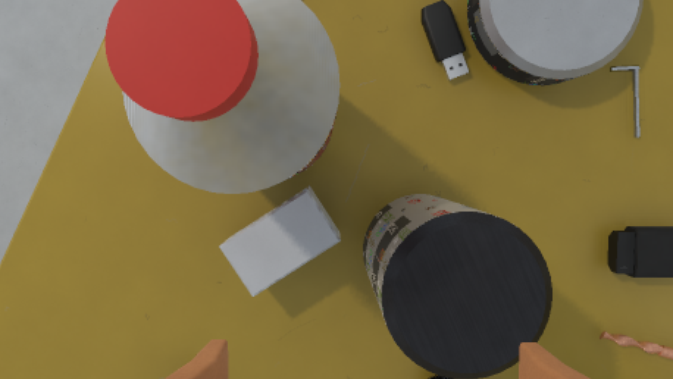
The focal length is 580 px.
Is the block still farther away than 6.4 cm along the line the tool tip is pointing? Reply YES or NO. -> YES.
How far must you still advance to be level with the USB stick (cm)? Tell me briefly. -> About 17.6 cm.
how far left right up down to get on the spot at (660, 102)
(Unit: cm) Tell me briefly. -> 17.6 cm to the right and 8.6 cm up, roughly.
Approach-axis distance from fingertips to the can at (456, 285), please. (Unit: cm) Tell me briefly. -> 5.8 cm ahead.
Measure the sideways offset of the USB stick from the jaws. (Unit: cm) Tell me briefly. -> 4.9 cm to the right, roughly.
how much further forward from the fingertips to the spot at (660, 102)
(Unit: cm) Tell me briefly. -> About 18.6 cm along the axis.
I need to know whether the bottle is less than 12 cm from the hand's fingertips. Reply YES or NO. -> YES.
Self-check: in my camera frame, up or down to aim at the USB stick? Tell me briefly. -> Head up to aim at the USB stick.
